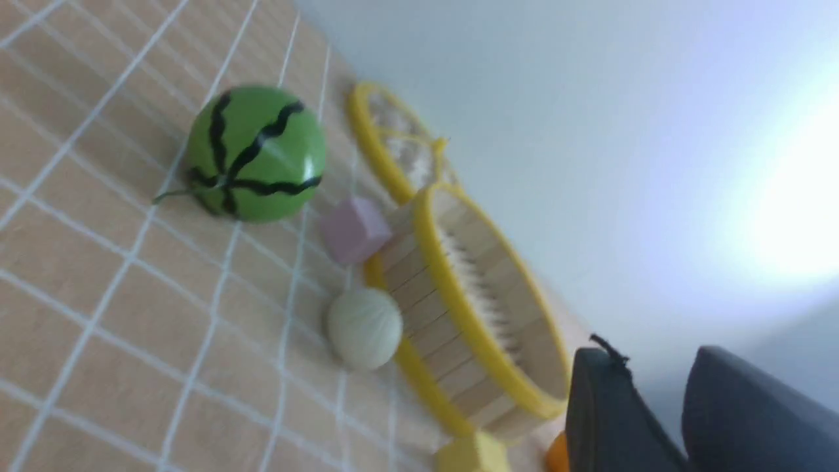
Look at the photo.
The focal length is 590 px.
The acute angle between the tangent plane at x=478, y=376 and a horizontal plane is 89°.
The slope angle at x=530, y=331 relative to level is 83°.
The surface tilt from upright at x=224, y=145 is 9°.
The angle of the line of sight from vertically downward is 71°.
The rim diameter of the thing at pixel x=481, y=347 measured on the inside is 206mm.
